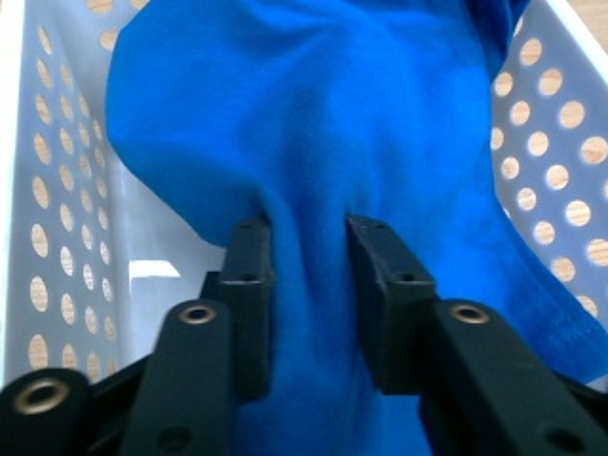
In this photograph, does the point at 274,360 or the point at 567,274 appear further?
the point at 567,274

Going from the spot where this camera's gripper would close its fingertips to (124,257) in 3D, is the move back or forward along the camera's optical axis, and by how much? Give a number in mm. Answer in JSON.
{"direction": "forward", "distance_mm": 45}

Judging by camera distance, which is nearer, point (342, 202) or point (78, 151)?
point (342, 202)

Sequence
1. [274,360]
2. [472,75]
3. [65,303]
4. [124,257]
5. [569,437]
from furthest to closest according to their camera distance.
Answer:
[124,257] → [472,75] → [65,303] → [274,360] → [569,437]

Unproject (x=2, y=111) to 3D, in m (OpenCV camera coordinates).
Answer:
(-0.075, -0.029, 0.095)

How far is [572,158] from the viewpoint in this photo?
14.2 cm

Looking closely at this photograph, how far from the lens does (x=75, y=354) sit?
95 millimetres

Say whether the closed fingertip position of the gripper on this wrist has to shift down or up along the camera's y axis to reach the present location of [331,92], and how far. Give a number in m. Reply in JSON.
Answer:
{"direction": "up", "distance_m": 0.047}

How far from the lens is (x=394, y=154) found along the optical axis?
122mm

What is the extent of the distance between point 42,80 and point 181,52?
0.139 feet

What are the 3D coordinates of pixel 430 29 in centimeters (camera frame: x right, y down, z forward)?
(3.8, -6.0, 12.9)

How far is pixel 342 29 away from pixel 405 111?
0.032m

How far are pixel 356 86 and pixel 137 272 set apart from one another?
0.107 m

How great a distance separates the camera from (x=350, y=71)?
12.5 centimetres

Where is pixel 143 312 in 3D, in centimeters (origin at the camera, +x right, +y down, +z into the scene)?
(-6.1, 3.2, 15.2)

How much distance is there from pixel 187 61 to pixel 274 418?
10.7 cm

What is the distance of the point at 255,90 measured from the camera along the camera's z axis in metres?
0.129

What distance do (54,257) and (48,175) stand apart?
2.3 centimetres

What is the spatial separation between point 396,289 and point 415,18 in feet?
0.312

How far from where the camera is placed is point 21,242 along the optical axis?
88mm

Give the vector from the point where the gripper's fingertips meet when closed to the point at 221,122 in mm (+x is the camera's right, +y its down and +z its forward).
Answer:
(-25, -40, 10)

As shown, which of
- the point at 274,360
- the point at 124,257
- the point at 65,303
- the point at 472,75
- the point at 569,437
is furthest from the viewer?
the point at 124,257

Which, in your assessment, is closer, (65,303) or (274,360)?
(274,360)

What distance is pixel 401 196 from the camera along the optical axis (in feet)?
0.399

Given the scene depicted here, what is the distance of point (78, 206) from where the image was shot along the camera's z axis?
12.8 centimetres

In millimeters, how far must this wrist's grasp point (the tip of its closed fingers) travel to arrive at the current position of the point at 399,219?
31

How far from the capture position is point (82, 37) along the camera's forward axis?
0.459 feet
